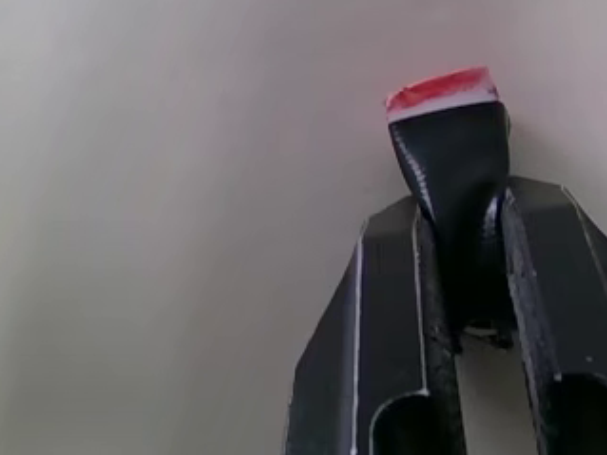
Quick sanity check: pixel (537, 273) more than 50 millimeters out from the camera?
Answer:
yes
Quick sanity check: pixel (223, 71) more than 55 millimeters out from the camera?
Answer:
yes
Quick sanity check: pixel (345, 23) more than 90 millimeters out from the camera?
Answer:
yes
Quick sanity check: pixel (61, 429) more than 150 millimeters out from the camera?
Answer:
no
